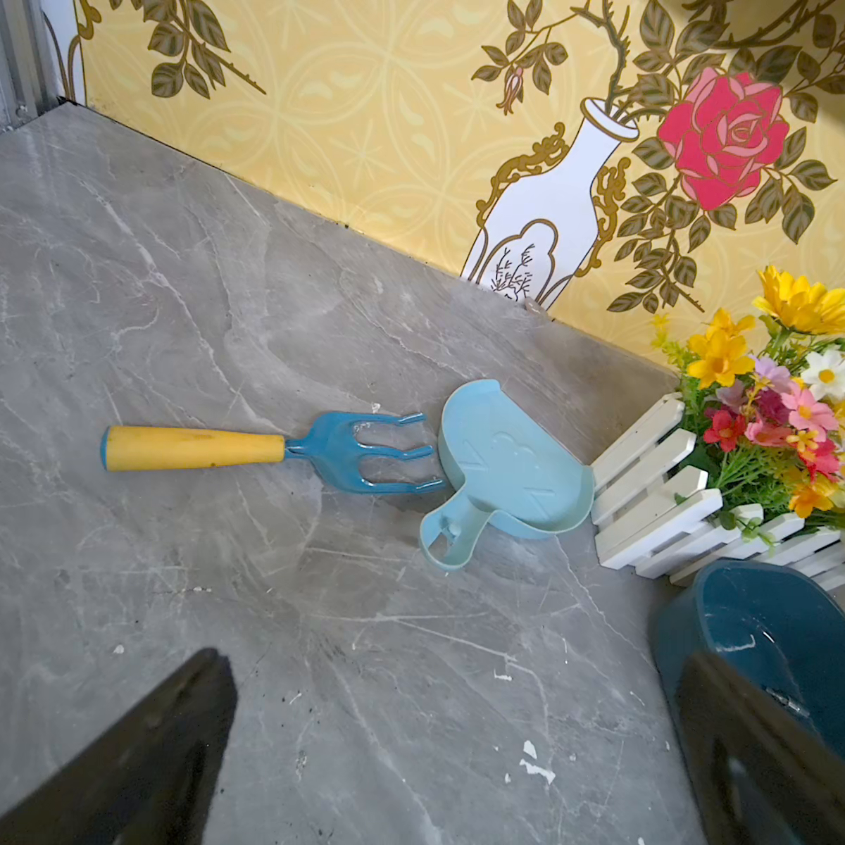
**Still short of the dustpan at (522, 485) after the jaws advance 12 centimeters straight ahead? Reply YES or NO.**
YES

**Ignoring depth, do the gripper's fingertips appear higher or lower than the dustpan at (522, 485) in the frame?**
lower

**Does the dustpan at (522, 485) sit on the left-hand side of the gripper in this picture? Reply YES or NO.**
NO

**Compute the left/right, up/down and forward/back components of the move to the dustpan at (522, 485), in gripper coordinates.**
right: 6.4 centimeters, down: 14.8 centimeters and forward: 27.2 centimeters

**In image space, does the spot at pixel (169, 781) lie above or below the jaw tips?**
below

